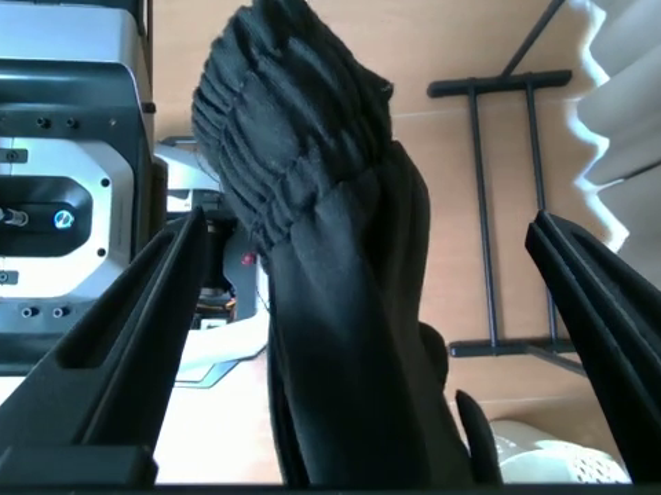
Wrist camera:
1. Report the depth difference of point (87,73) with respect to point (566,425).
-0.80 meters, approximately.
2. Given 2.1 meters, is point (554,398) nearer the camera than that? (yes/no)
Yes.
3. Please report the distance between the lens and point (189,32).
Depth: 1.38 meters.
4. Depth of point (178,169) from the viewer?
Close to 1.05 meters.
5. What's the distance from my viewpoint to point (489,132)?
1.29 meters.
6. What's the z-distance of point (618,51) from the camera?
Its depth is about 1.14 meters.
